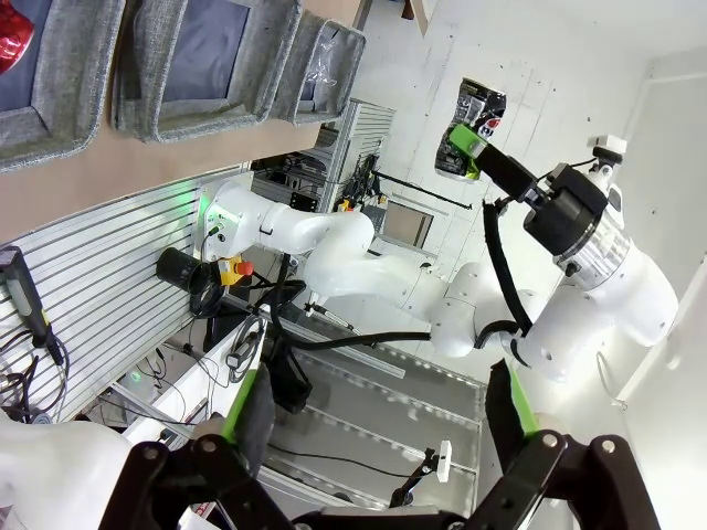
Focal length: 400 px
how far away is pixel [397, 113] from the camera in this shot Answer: ~351.2 centimetres
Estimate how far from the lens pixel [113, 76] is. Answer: ~35.5 centimetres
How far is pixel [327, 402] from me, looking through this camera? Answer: ~339.8 centimetres
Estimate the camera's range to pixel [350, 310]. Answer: ~402.7 centimetres
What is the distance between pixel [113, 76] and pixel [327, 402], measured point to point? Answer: ~333.9 centimetres
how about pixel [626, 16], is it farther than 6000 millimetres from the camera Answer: no
